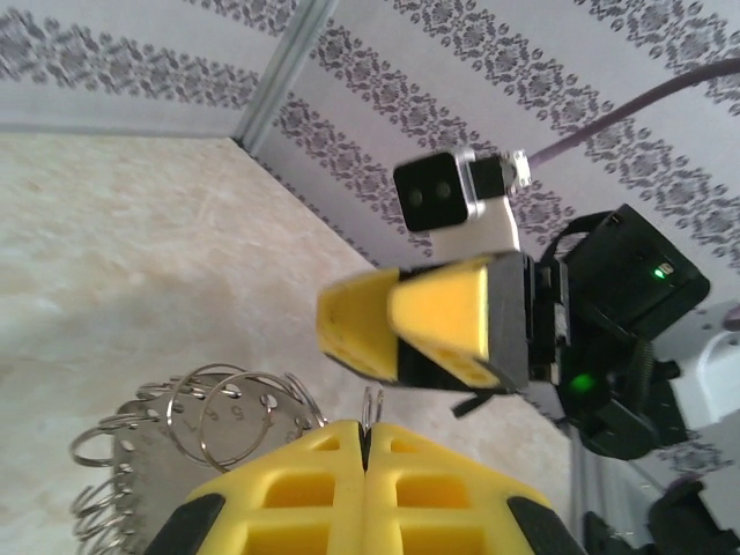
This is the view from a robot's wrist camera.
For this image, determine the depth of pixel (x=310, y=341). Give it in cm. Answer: 47.9 cm
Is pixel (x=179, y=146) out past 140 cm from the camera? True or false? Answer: false
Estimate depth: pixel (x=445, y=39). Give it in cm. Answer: 66.6 cm
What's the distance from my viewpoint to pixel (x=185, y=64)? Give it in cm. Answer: 61.8 cm
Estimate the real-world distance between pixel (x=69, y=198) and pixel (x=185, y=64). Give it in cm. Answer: 29.1 cm
